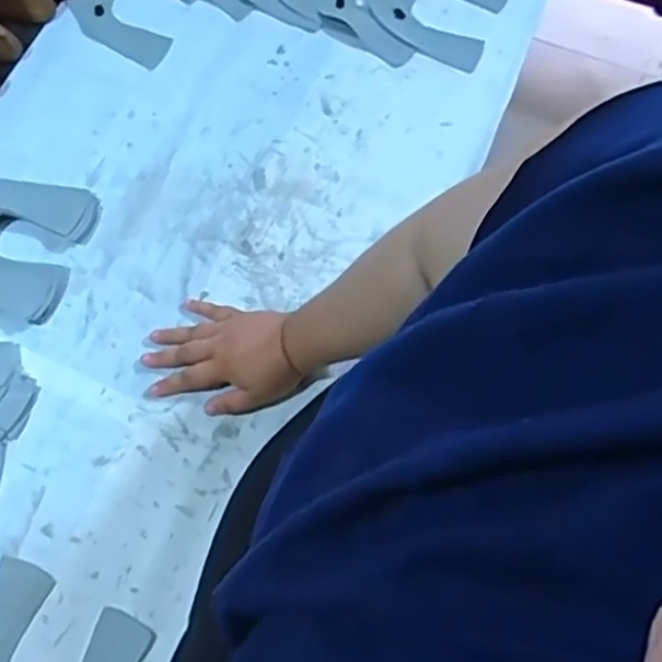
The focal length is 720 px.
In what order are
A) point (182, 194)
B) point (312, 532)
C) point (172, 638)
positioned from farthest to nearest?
point (182, 194) > point (172, 638) > point (312, 532)

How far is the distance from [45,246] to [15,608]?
372 millimetres

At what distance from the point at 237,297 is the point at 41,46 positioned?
17.08 inches

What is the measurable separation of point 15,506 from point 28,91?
1.596 feet

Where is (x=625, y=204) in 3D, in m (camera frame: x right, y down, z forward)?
(0.101, -0.045, 0.263)

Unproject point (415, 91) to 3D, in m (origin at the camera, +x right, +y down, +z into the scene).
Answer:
(0.099, -0.289, 0.869)

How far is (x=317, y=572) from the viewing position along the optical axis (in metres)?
0.300

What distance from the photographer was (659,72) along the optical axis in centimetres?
181.3

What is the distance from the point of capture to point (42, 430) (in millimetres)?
705

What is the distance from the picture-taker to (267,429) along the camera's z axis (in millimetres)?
730

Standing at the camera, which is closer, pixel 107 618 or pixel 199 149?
pixel 107 618

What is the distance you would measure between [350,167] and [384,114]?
82 mm

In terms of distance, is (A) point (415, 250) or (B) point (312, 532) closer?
(B) point (312, 532)

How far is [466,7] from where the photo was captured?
0.909 metres

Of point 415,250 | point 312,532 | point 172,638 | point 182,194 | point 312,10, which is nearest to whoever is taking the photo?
point 312,532

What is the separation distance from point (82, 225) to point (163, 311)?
142 millimetres

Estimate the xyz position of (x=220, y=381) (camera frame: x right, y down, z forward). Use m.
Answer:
(-0.112, 0.050, 0.717)

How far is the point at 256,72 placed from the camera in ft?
2.843

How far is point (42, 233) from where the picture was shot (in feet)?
2.539

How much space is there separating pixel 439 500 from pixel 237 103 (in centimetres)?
68.9

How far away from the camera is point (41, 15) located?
2.868 feet

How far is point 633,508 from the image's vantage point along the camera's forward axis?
221 millimetres

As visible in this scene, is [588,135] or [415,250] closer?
[588,135]
